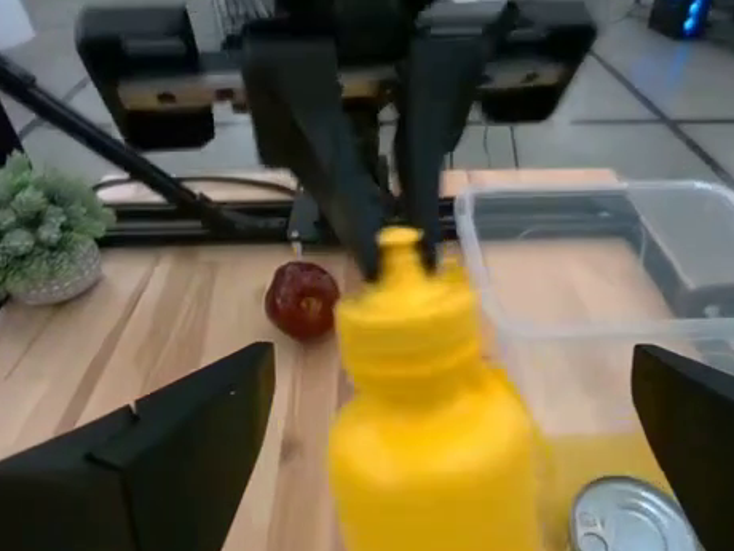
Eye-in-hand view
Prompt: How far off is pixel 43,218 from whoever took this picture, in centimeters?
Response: 51.9 centimeters

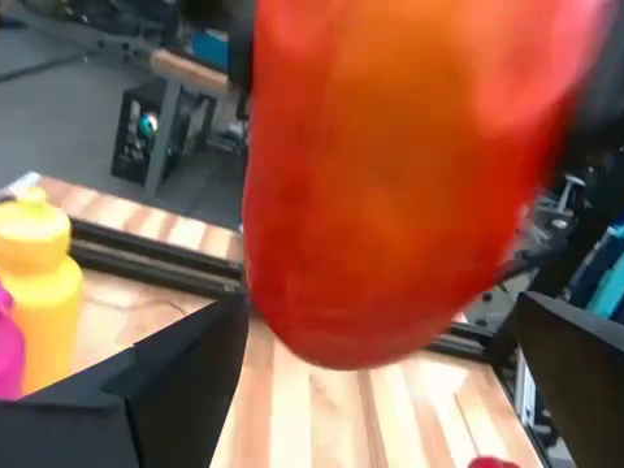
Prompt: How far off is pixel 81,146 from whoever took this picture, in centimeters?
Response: 273.1 centimeters

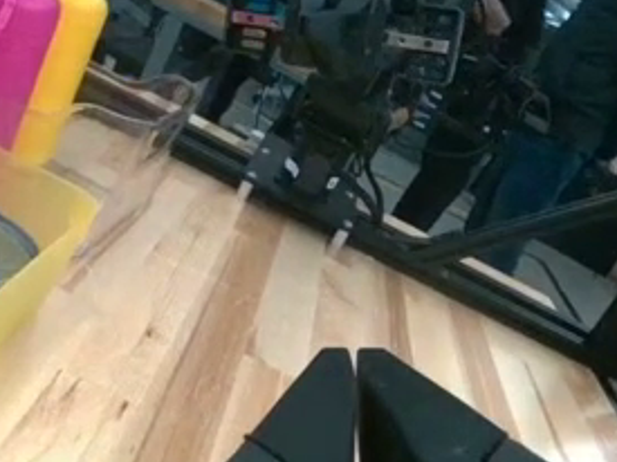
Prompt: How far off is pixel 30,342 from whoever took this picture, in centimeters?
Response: 37.6 centimeters

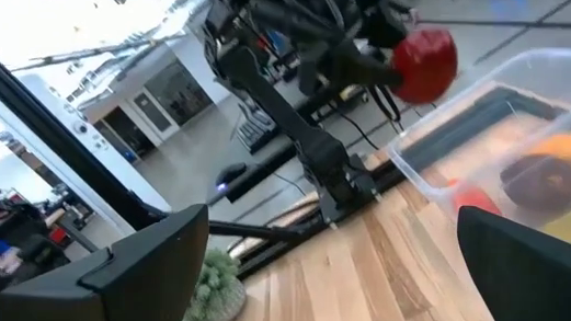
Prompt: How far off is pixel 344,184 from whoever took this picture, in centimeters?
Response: 71.4 centimeters

